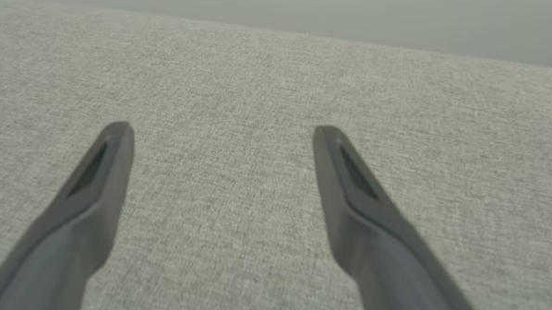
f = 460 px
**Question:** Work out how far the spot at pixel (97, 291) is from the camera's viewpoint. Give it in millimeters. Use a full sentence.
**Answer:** Relative to the camera, the spot at pixel (97, 291) sits at a depth of 138 millimeters.

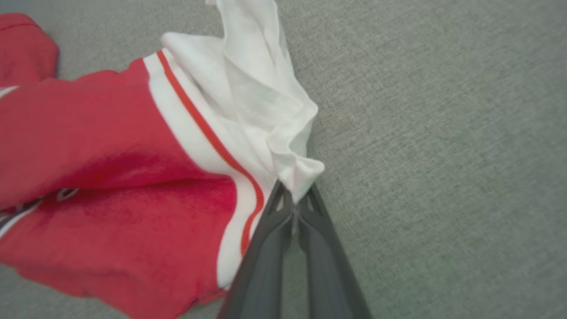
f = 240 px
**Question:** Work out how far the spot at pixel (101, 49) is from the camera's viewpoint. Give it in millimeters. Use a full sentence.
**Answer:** Relative to the camera, the spot at pixel (101, 49) sits at a depth of 169 millimeters.

